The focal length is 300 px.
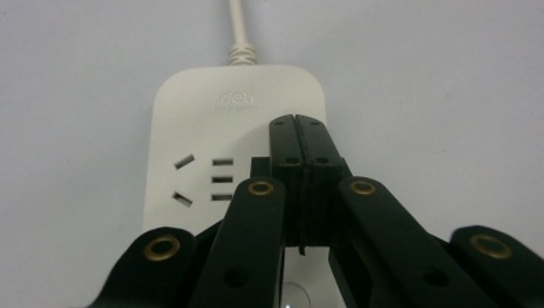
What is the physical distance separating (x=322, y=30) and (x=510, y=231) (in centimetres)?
13.1

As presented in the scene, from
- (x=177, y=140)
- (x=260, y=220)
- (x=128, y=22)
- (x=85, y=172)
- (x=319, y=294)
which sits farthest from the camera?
(x=128, y=22)

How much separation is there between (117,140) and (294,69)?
97 mm

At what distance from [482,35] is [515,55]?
0.061 feet

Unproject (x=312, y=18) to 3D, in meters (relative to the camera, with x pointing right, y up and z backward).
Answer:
(0.022, 0.074, -0.162)

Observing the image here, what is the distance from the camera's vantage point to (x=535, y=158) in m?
0.138

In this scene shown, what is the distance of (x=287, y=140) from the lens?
3.93 inches

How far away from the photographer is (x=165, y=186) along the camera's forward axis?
124 millimetres

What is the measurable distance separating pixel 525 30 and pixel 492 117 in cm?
5.1

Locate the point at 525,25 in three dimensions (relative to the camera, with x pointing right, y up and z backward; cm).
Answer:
(13.0, 6.6, -15.2)

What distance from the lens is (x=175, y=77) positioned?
5.51 inches

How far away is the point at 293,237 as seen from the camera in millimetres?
90

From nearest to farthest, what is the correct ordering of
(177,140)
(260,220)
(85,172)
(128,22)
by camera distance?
(260,220) < (177,140) < (85,172) < (128,22)

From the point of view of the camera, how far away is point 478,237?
0.210 feet

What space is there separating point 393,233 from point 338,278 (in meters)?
0.028

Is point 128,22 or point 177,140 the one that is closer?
point 177,140

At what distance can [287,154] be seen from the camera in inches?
3.61

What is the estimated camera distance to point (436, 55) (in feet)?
0.499

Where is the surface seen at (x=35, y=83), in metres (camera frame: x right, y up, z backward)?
(-0.132, 0.039, -0.165)

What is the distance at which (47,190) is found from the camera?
0.149 m

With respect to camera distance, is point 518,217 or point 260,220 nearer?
point 260,220

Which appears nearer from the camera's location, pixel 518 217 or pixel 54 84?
pixel 518 217

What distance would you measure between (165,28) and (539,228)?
0.210 m
